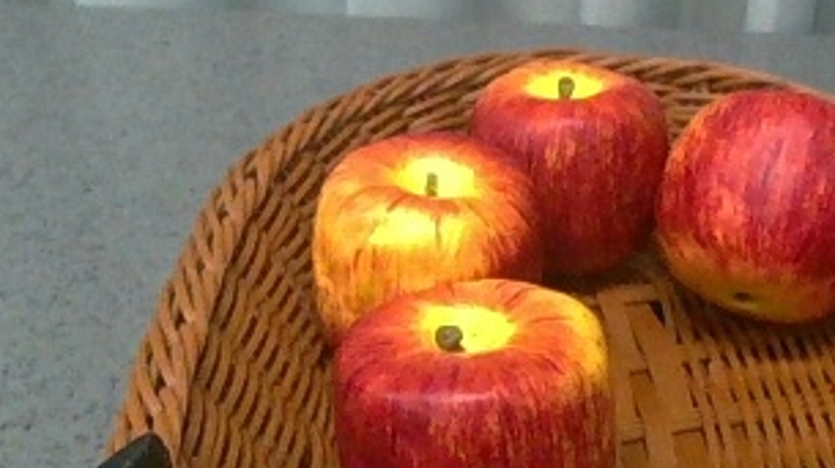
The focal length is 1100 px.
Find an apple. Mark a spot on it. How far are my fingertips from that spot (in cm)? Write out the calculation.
Where the fingertips would meet: at (612, 452), depth ~ 10.2 cm
Apple: at (472, 384), depth ~ 23.6 cm
Forward = object depth - fingertip depth = 23.6 - 10.2 = 13.4 cm
Right of the fingertips ~ -1.8 cm
Down from the fingertips ~ 1.4 cm
Total distance = sqrt(forward**2 + right**2 + down**2) = sqrt(13.4**2 + (-1.8)**2 + 1.4**2) = 13.6 cm
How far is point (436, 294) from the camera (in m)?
0.268
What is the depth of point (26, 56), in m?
0.581
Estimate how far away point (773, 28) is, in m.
0.660
